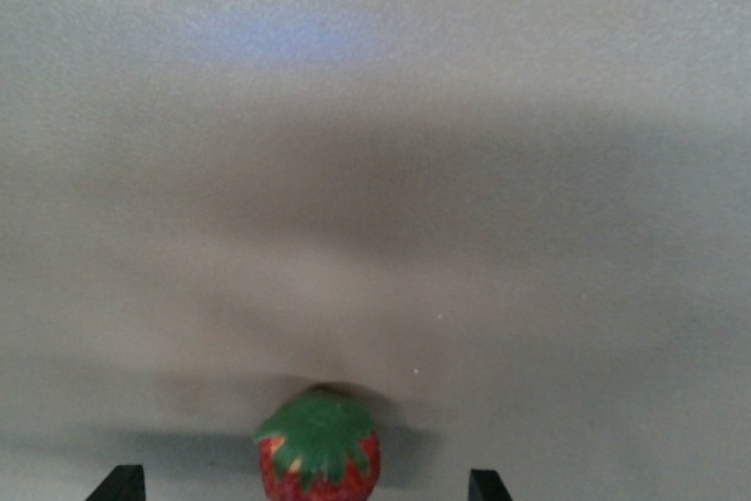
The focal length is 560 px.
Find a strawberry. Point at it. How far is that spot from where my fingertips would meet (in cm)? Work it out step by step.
Where the fingertips would meet: at (311, 480), depth ~ 16.4 cm
Strawberry: at (318, 444), depth ~ 13.4 cm
Forward = object depth - fingertip depth = 13.4 - 16.4 = -3.0 cm
Right of the fingertips ~ 0.4 cm
Down from the fingertips ~ -2.0 cm
Straight-line distance = sqrt(forward**2 + right**2 + down**2) = sqrt((-3.0)**2 + 0.4**2 + (-2.0)**2) = 3.6 cm
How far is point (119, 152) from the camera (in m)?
0.12
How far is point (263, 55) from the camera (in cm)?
11.7
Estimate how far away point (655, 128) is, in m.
0.12
